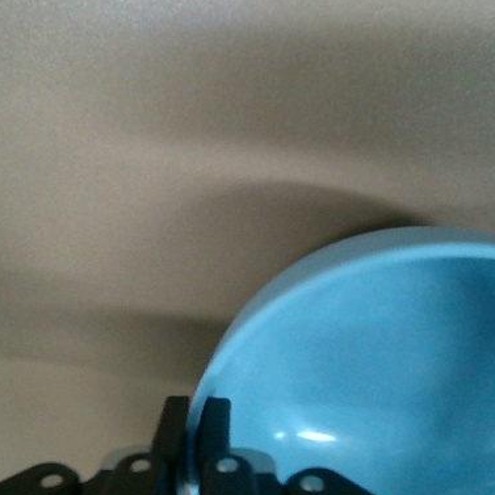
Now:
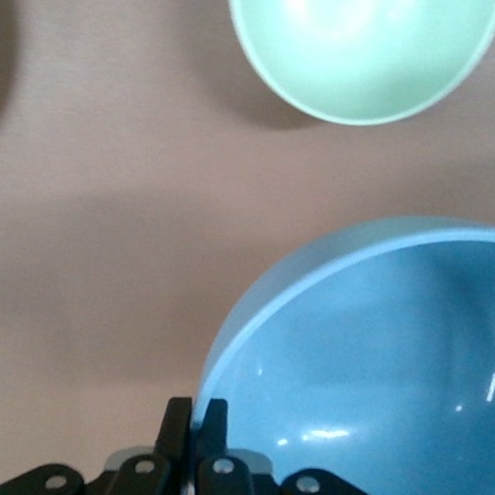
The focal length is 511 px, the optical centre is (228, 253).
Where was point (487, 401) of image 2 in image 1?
moved
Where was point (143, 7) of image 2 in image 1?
out of view
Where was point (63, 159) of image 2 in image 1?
out of view
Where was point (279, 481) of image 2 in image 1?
moved
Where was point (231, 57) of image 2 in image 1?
out of view
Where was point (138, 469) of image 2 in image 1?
on the gripper
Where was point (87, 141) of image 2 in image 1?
out of view
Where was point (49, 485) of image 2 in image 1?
on the gripper
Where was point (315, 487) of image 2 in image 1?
on the gripper
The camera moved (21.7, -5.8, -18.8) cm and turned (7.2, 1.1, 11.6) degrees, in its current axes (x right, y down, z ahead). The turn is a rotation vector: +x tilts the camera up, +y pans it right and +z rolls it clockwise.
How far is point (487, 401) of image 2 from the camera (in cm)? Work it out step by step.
Same point in image 1: it moved, so can't triangulate
Depth by eye ≈ 19.5 cm
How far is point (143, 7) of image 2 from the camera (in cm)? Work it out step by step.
Same point in image 1: out of view, so can't triangulate
Depth by eye ≈ 29.5 cm
